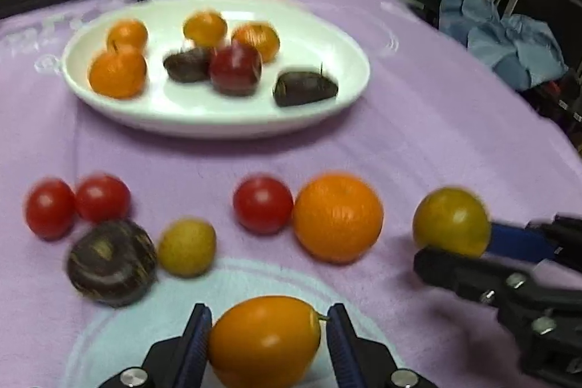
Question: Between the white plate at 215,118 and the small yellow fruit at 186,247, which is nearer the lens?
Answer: the small yellow fruit

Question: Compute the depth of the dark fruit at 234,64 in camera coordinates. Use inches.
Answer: about 8.9 in

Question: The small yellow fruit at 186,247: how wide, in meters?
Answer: about 0.026 m

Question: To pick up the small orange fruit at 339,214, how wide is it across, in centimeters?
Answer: about 4.2 cm

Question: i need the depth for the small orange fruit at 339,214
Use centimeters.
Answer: about 15.3 cm

